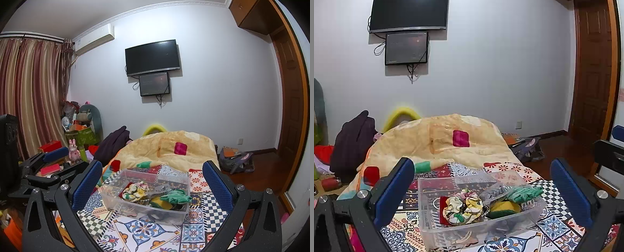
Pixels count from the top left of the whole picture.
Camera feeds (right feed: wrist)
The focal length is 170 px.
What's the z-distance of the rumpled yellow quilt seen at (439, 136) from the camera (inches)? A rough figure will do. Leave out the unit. 31
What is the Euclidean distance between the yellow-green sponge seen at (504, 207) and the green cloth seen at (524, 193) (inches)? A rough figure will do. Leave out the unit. 2
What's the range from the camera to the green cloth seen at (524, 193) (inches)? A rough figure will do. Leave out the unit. 12
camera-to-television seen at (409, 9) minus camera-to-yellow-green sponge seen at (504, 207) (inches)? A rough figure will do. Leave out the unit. 32
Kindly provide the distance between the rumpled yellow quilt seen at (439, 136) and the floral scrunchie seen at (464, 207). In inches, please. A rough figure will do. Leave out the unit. 20
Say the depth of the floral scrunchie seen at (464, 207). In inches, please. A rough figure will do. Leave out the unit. 12
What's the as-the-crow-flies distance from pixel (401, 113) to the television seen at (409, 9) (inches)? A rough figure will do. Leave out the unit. 38
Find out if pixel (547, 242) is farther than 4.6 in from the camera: Yes.
